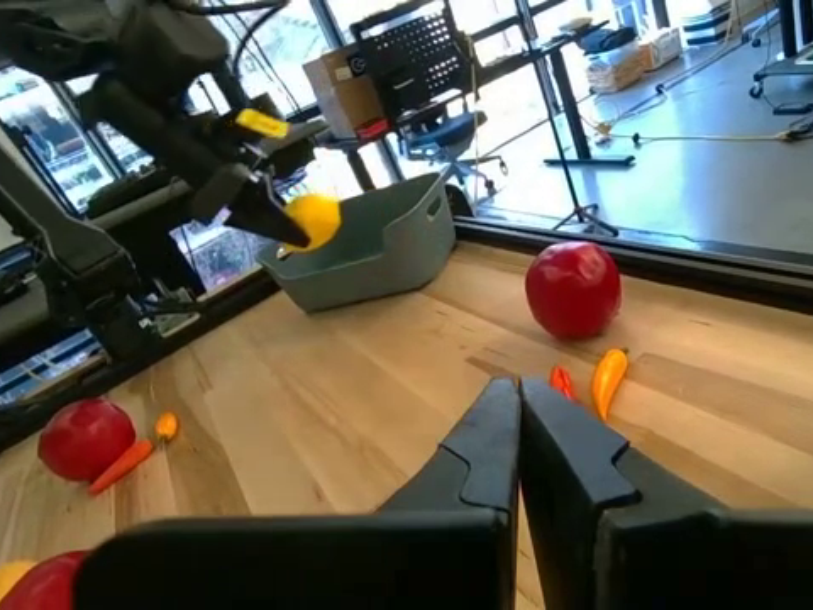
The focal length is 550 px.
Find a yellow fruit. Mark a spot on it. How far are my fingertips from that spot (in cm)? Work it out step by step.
Where the fingertips would meet: at (526, 398), depth ≈ 10.9 cm
Yellow fruit: at (314, 210), depth ≈ 55.0 cm
Forward = object depth − fingertip depth = 55.0 − 10.9 = 44.1 cm
Right of the fingertips ≈ -17.1 cm
Down from the fingertips ≈ -11.3 cm
Total distance = √(forward² + right² + down²) = √(44.1² + (-17.1)² + (-11.3)²) = 48.6 cm
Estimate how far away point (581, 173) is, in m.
3.46
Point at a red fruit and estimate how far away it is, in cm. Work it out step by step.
Pixel: (573, 278)
Edges: (569, 242), (577, 338)
Size in pixels = √((577 − 569)² + (338 − 242)²) = 96 px
Physical size ≈ 6.6 cm
Depth = focal length × physical size / size in pixels = 550 × 6.6 / 96 = 37.8 cm
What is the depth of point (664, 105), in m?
3.97
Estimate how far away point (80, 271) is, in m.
0.59
